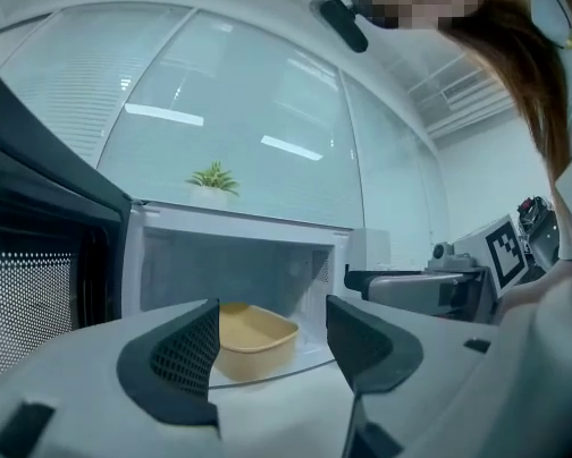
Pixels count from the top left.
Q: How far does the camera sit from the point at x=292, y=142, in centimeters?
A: 64.2 centimeters
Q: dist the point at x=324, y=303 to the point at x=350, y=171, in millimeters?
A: 700 millimeters
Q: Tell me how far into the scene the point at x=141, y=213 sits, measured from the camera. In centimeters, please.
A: 15.3 centimeters
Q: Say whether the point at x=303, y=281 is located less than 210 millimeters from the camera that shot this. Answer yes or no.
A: no
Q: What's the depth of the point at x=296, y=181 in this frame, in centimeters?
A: 62.9 centimeters
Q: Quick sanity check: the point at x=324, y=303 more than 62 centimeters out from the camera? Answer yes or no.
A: no
